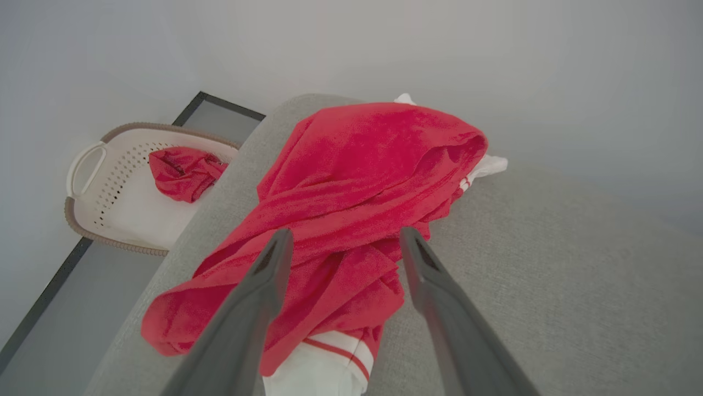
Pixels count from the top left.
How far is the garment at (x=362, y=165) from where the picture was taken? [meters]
about 0.208 metres
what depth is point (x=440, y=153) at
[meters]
about 0.213 metres
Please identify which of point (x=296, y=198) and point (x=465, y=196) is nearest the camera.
point (x=296, y=198)
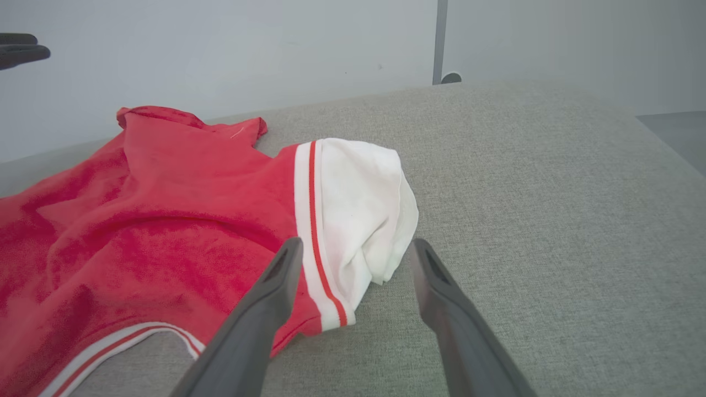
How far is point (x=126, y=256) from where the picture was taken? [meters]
about 0.149 metres
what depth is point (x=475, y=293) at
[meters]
about 0.160 metres
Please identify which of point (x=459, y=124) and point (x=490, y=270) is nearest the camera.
point (x=490, y=270)
